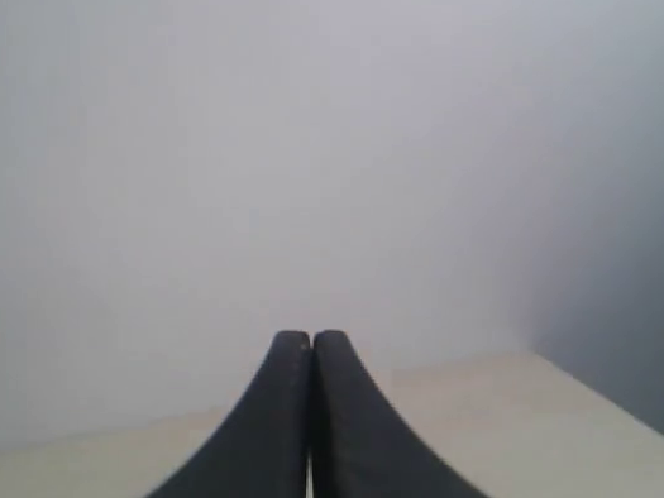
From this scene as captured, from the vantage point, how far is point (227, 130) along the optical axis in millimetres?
636

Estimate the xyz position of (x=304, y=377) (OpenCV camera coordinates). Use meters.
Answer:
(-0.004, 0.020, 0.099)

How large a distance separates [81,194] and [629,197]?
63.9 cm

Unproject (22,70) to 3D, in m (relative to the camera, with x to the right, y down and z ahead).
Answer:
(-0.290, -0.168, 0.568)

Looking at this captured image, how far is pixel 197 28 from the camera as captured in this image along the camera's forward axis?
0.59 m

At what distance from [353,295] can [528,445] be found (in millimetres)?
237

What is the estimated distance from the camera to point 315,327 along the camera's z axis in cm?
73.6

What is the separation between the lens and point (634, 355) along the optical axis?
0.86 meters

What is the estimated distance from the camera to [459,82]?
0.68 m

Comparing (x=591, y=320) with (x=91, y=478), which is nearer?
(x=91, y=478)

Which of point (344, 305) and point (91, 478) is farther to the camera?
point (344, 305)

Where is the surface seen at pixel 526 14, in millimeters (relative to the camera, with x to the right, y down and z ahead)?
(211, -255, 673)

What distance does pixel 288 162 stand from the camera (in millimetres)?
664

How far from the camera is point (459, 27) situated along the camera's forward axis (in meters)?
0.66

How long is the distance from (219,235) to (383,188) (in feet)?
0.63

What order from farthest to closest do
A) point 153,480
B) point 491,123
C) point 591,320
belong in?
point 591,320 > point 491,123 > point 153,480

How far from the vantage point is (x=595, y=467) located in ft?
1.91

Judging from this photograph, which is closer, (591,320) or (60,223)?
(60,223)

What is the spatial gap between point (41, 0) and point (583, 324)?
2.385 feet

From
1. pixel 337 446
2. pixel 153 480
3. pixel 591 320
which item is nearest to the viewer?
pixel 337 446

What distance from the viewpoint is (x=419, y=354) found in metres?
0.78

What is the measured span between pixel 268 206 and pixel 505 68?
303 millimetres

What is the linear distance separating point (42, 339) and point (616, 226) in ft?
2.24
